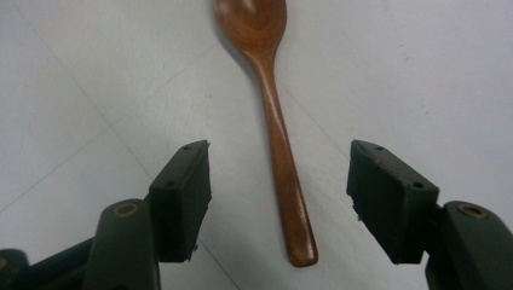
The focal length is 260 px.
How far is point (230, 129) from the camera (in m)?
0.152
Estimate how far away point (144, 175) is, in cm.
14.8
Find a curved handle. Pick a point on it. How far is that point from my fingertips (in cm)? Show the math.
Where the fingertips would meet: at (276, 164), depth ≈ 11.2 cm
Curved handle: at (300, 239), depth ≈ 14.0 cm
Forward = object depth - fingertip depth = 14.0 - 11.2 = 2.8 cm
Right of the fingertips ≈ 1.5 cm
Down from the fingertips ≈ 4.2 cm
Total distance = √(forward² + right² + down²) = √(2.8² + 1.5² + 4.2²) = 5.3 cm
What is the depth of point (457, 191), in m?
0.154
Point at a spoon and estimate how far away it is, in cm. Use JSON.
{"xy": [252, 19], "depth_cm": 14.7}
